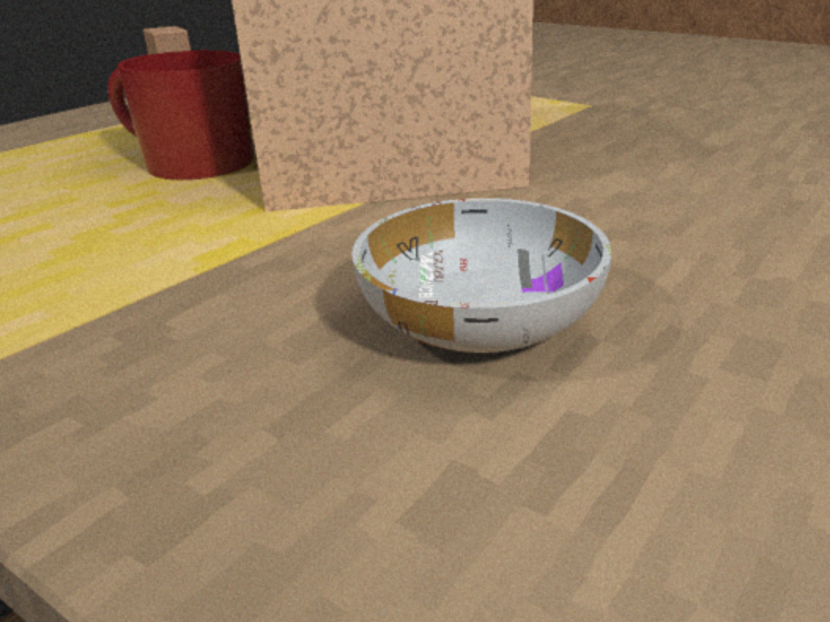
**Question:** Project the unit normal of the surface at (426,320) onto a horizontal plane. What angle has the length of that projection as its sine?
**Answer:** 79°.

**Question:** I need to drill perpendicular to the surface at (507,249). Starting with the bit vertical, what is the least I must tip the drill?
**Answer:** 49°.

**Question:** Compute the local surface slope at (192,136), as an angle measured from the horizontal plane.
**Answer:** 87°.

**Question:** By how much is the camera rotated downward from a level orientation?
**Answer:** 30°.

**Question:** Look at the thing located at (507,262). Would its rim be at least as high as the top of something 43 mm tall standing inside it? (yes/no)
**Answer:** No.

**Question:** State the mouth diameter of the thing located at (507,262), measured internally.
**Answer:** 97 mm.

